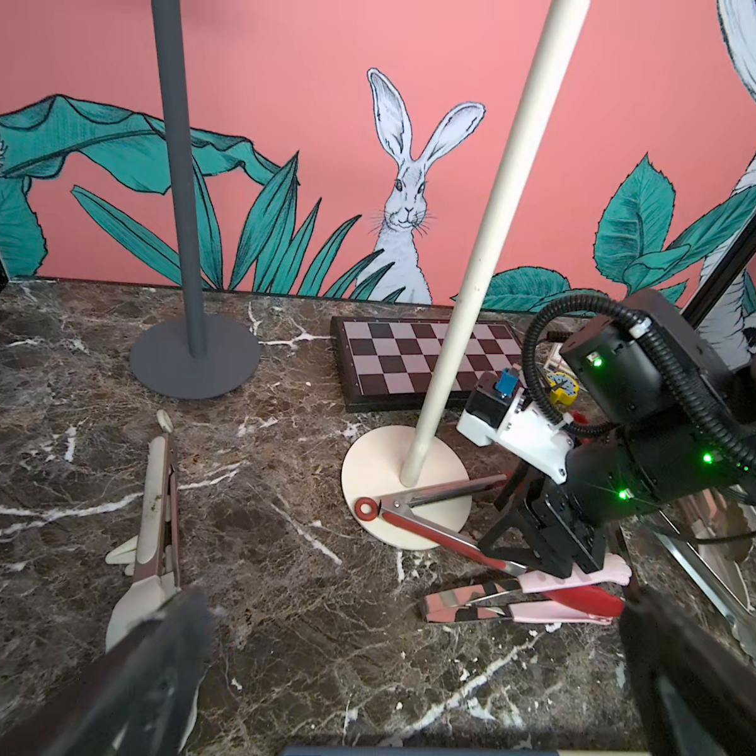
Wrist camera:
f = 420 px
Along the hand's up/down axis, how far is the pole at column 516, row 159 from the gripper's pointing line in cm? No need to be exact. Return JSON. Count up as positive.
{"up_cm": 8}

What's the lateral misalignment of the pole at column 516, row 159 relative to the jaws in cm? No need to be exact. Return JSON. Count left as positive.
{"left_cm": -6}

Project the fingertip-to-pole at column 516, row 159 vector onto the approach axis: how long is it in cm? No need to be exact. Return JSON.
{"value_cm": 21}

